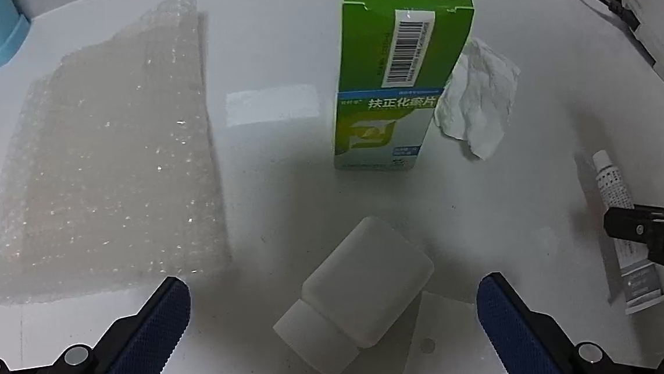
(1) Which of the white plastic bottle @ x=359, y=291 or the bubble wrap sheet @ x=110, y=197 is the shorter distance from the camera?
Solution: The white plastic bottle.
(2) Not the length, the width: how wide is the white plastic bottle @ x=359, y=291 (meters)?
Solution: 0.039 m.
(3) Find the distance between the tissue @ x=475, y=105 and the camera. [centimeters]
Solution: 19.8 cm.
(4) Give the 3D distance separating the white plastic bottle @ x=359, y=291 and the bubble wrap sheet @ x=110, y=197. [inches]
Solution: 6.5 in.
